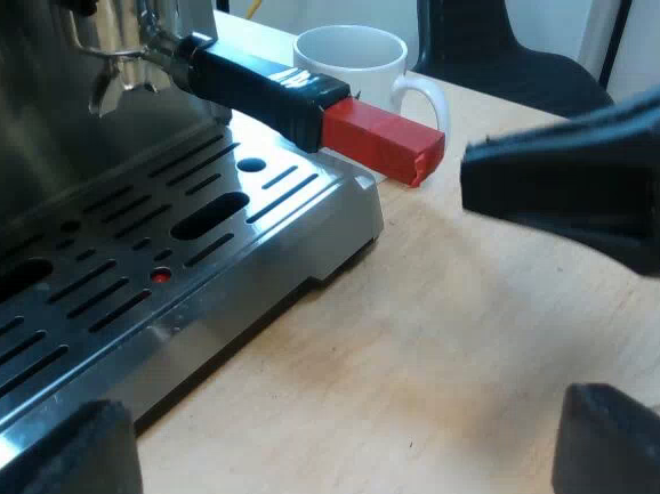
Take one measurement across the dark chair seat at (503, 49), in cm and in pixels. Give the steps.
True span ≈ 26.8 cm
Opposite edges: (418, 24), (593, 76)
Apparent span = √((593 - 418)² + (76 - 24)²) = 183 px
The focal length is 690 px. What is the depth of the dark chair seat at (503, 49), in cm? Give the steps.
Depth = focal length · true span / apparent span = 690 · 26.8 / 183 = 101.0 cm
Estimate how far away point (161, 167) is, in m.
0.431
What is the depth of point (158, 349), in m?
0.323
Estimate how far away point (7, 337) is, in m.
0.315
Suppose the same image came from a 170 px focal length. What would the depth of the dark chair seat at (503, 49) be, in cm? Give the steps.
Depth = focal length · true span / apparent span = 170 · 26.8 / 183 = 24.9 cm
